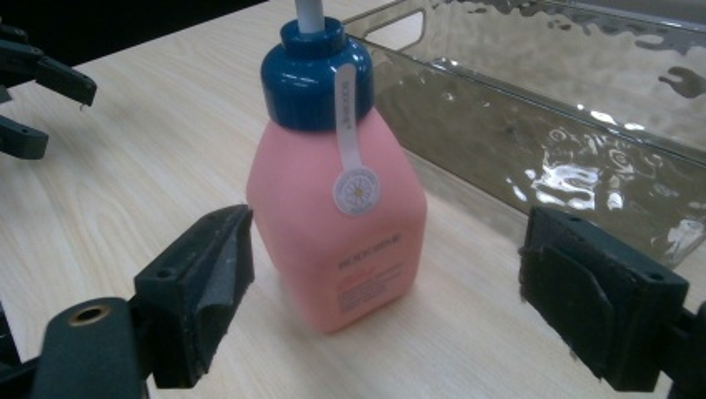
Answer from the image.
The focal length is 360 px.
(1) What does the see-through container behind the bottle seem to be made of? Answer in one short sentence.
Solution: It seems to be made of tinted clear plastic.
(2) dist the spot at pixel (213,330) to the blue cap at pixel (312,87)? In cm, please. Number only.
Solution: 7.3
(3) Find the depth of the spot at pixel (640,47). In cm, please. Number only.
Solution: 26.9
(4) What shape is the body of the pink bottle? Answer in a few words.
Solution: Boxy with sloping shoulders
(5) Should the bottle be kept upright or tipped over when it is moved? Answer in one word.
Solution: Upright
